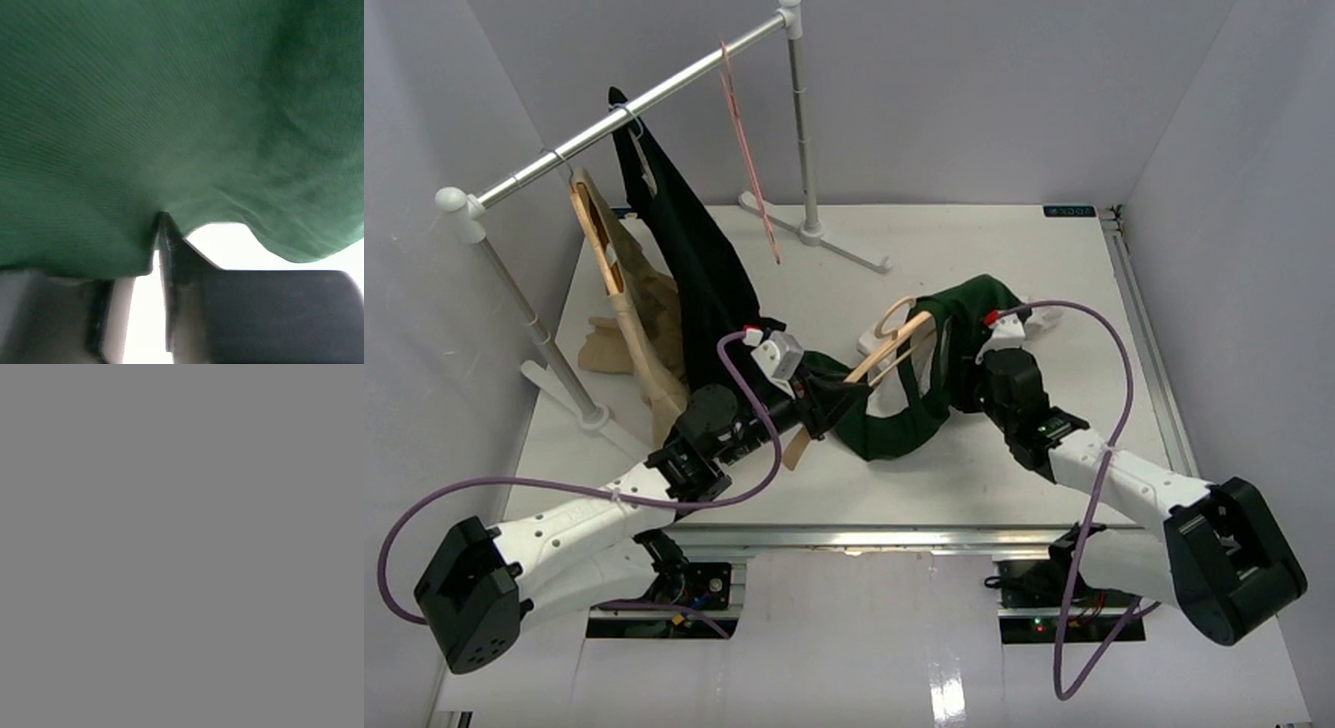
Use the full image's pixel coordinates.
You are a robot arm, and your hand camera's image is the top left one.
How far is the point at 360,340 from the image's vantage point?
1.24 inches

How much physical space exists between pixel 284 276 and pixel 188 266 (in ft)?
0.17

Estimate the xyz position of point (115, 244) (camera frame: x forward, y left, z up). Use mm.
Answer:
(91, 21, -20)

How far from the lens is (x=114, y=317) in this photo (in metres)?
0.10

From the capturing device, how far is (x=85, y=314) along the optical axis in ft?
0.20

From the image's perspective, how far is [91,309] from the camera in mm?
67

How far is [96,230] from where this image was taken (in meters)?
0.08

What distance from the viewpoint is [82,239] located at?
79 millimetres

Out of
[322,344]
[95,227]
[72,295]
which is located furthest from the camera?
[95,227]

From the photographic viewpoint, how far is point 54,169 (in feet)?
0.23

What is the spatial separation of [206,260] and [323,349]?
0.06m

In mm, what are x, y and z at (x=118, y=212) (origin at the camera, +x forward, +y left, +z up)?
(92, 20, -9)

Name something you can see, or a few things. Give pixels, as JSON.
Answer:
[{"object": "green t-shirt", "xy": [147, 114]}]

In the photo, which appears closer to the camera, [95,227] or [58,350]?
[58,350]

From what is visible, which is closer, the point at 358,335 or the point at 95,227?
the point at 358,335

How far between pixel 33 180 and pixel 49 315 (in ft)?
0.10

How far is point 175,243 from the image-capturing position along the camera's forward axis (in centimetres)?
10.3
